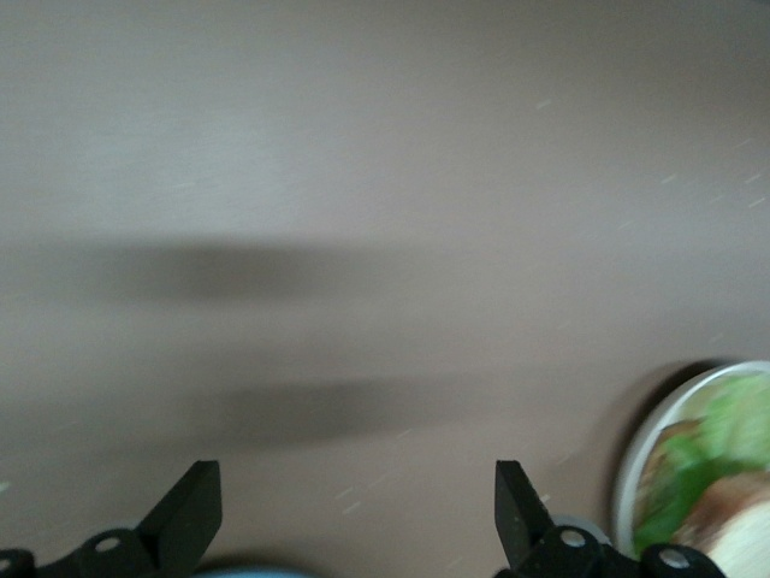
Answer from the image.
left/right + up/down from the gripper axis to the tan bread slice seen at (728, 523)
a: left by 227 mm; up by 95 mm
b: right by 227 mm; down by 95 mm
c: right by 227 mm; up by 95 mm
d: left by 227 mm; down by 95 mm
b: right by 227 mm; down by 95 mm
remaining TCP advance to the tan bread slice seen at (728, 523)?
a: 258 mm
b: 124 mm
b: 124 mm
